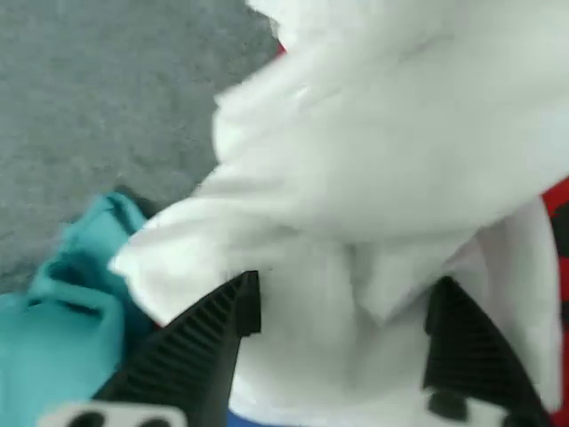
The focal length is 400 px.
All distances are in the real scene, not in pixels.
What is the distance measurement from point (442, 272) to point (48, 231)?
209 millimetres

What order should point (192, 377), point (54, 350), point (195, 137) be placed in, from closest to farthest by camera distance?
point (192, 377)
point (54, 350)
point (195, 137)

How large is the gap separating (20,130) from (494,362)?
26.1 centimetres

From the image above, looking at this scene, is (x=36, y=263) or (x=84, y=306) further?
(x=36, y=263)

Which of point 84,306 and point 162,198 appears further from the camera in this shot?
point 162,198

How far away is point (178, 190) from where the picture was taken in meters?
0.21

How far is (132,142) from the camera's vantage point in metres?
0.22

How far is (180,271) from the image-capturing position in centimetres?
14.5

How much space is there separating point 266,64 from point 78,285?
0.15 m

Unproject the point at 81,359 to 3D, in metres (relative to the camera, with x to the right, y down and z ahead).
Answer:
(-0.086, 0.062, 0.172)

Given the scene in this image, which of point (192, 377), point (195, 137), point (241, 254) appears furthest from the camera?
point (195, 137)

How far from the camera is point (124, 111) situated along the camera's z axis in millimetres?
222

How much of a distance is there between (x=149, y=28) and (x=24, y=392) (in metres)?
0.19

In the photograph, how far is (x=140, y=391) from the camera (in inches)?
3.26

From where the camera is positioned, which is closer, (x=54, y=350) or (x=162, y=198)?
(x=54, y=350)

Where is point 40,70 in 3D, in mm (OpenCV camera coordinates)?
(-141, -84, 235)

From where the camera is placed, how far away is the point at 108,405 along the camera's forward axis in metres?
0.08

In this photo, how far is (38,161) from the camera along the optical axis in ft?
0.76

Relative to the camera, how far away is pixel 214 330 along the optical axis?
10.2 cm

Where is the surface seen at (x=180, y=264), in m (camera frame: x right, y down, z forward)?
(-0.037, 0.018, 0.145)

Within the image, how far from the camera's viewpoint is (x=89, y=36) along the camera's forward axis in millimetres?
229

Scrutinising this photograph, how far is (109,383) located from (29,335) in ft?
0.40

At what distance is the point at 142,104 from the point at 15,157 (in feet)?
0.28
